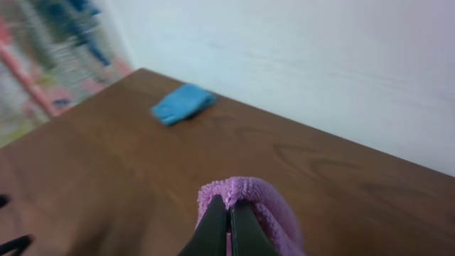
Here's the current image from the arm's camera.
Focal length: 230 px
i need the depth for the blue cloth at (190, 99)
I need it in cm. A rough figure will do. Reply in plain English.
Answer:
The distance from the camera to the blue cloth at (190, 99) is 69 cm.
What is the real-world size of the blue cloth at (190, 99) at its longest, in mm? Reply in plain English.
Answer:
Based on the photo, the length of the blue cloth at (190, 99) is estimated at 162 mm.
